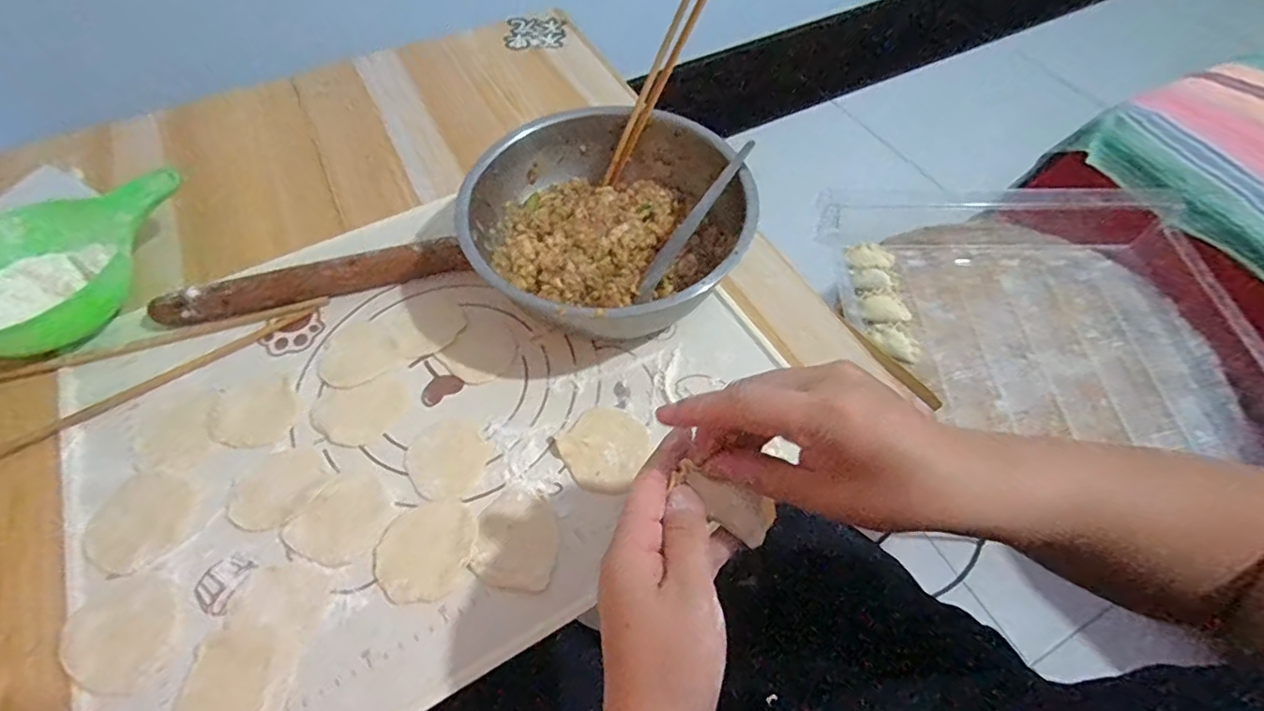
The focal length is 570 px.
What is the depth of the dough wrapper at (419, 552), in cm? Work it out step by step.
Opposite edges: (427, 502), (426, 602)
Physical size ~ 6.6 cm
Size in the image = sqrt((427 - 426)**2 + (602 - 502)**2) = 100 px
Distance = focal length * physical size / size in the image = 570 * 6.6 / 100 = 37.6 cm
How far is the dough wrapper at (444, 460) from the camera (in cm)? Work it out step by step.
Opposite edges: (405, 456), (492, 456)
Physical size ~ 6.3 cm
Size in the image = 492 - 405 = 87 px
Distance = focal length * physical size / size in the image = 570 * 6.3 / 87 = 41.3 cm
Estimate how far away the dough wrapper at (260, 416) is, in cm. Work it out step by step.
Opposite edges: (212, 412), (299, 412)
Physical size ~ 6.4 cm
Size in the image = 299 - 212 = 87 px
Distance = focal length * physical size / size in the image = 570 * 6.4 / 87 = 41.9 cm
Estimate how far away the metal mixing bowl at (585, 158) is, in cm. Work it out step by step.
Opposite edges: (453, 222), (759, 222)
Physical size ~ 25.5 cm
Size in the image = 759 - 453 = 306 px
Distance = focal length * physical size / size in the image = 570 * 25.5 / 306 = 47.5 cm
